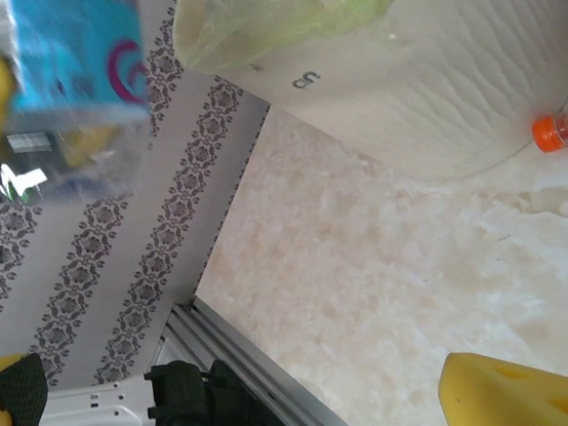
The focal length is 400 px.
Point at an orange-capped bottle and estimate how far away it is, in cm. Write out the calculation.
Pixel: (551, 129)
Endpoints: (548, 117), (557, 149)
Span in pixels = √((557 − 548)² + (149 − 117)²) = 33 px
Physical span ≈ 2.8 cm
Depth = focal length × physical span ÷ span in pixels = 400 × 2.8 ÷ 33 = 33.9 cm
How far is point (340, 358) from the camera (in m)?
0.470
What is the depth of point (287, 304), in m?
0.572
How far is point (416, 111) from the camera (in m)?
0.327
